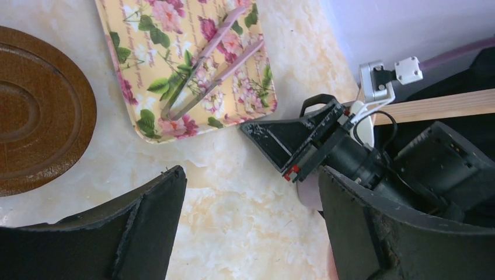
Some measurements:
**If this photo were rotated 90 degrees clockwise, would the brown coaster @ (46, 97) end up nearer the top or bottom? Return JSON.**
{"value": "top"}

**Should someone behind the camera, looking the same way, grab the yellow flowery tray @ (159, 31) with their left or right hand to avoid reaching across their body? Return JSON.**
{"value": "left"}

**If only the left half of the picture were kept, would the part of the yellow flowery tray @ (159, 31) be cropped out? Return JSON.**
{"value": "no"}

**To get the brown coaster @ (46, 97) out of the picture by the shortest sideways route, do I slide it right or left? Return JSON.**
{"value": "left"}

